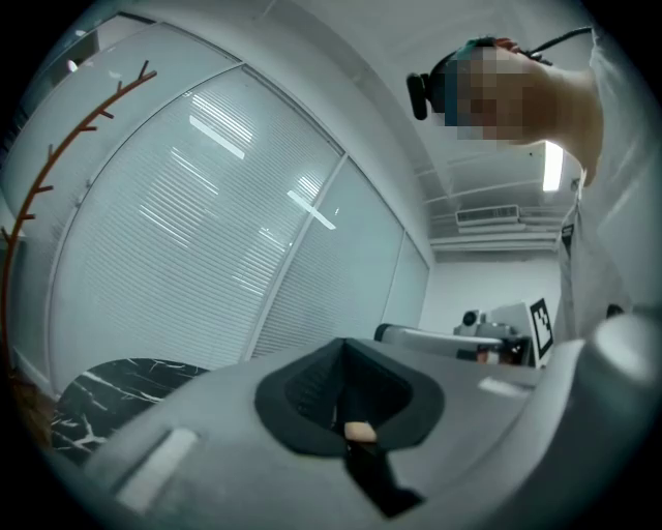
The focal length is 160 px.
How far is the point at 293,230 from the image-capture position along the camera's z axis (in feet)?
3.316

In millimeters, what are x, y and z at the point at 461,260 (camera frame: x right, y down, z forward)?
(2532, -76, 2546)

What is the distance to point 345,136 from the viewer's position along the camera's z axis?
1260 millimetres

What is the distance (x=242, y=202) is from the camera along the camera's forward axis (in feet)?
2.575

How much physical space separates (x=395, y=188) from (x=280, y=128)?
1.505 meters

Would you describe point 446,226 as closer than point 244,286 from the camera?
No

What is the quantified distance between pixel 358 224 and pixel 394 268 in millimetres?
817

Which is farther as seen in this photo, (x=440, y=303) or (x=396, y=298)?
(x=440, y=303)

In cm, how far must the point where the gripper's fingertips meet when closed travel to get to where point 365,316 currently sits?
154.9

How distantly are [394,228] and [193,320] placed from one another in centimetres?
206.2

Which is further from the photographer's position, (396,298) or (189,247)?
(396,298)

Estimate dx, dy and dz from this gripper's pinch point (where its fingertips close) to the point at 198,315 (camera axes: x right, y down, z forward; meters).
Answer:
(-0.708, 0.213, 0.536)

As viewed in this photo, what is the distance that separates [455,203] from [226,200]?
3379 millimetres

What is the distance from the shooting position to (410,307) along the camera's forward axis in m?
2.226

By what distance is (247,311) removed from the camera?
2.716ft

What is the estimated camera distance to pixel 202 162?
60.1 centimetres

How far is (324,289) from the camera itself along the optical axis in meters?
1.195

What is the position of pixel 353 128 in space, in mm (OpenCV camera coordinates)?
(216, -1407, 1315)

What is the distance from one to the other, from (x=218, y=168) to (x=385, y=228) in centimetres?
161.9

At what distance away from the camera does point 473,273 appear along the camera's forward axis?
2329 mm

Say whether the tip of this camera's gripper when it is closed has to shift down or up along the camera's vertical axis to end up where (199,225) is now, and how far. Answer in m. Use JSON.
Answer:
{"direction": "up", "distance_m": 0.252}

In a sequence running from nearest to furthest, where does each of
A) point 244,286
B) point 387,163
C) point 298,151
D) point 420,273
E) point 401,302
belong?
point 244,286, point 298,151, point 387,163, point 401,302, point 420,273

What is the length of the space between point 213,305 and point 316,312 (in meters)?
0.694

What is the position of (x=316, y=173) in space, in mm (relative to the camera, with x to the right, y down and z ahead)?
(-126, -701, 1102)

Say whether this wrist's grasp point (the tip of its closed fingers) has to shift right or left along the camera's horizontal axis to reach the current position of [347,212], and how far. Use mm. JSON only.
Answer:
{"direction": "right", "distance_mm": 120}

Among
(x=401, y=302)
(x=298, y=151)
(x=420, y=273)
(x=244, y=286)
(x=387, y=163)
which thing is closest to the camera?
(x=244, y=286)

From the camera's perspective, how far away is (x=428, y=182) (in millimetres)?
2279
